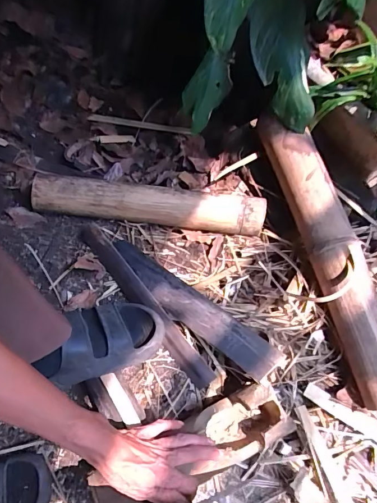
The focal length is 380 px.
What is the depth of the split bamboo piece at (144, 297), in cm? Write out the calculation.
Edges: (84, 226), (210, 386)
Physical span ≈ 35.1 cm
Apparent span = √((210 - 84)² + (386 - 226)²) = 204 px
Distance from the camera = focal length × physical span / apparent span = 380 × 35.1 / 204 = 65.4 cm
